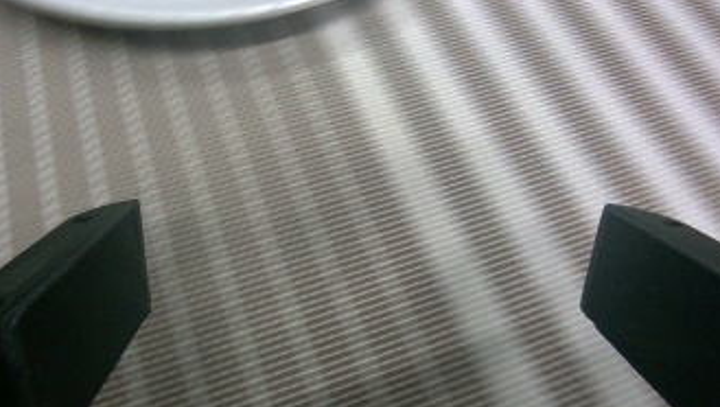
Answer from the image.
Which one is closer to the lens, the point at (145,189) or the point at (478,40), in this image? Closer: the point at (145,189)
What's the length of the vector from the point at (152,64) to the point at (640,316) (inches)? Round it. Somewhere around 5 in.
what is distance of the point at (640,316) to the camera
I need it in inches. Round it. Estimated at 3 in.
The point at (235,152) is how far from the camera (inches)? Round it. 5 in or so.
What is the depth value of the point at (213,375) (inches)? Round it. I'd say 4 in.
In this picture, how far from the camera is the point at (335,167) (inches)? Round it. It's roughly 5 in from the lens.
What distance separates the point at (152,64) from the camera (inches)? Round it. About 6 in.
